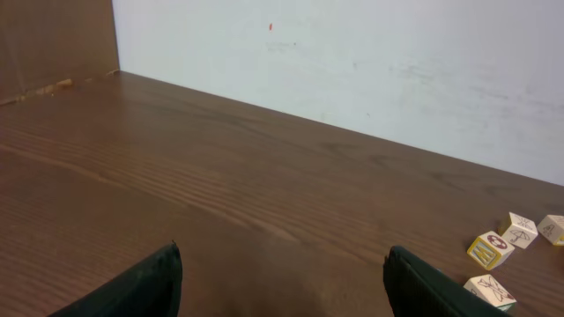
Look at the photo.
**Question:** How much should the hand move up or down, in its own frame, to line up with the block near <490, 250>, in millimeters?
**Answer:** 167 mm down

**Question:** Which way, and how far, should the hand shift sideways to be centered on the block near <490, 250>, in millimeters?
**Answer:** 240 mm to the right

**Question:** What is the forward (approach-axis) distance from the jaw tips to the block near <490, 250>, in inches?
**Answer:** 7.0 in

